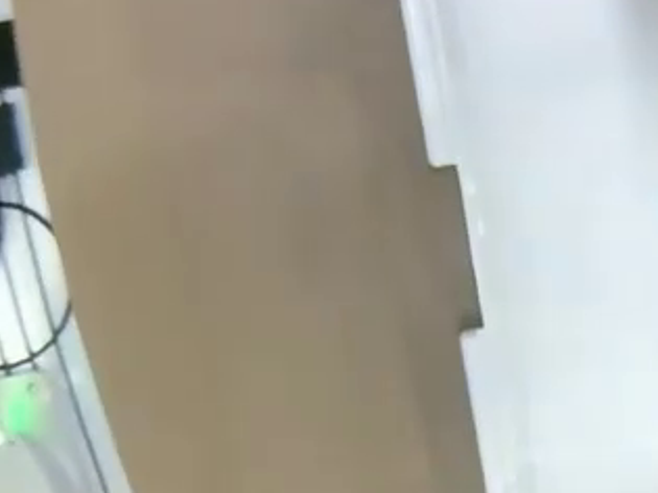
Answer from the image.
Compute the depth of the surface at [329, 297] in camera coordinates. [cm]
46.9 cm or so.
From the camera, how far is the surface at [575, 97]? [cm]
Its depth is about 43.1 cm.
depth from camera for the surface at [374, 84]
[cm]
The depth is 44.7 cm.
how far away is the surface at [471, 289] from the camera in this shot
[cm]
It's about 46.0 cm away.
